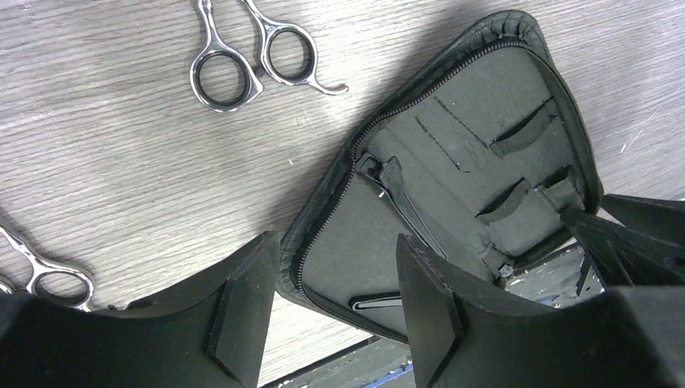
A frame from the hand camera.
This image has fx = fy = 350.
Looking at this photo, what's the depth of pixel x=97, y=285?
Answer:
17.4 cm
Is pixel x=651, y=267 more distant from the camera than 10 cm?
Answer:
yes
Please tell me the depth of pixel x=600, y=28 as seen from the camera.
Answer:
21.6 cm
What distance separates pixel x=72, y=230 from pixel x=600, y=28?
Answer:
31.4 cm
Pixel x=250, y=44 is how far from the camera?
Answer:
14.7 cm
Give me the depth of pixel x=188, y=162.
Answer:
16.1 cm
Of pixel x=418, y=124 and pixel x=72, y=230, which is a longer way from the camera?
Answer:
pixel x=418, y=124
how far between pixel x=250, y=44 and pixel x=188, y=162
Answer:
6.0 cm
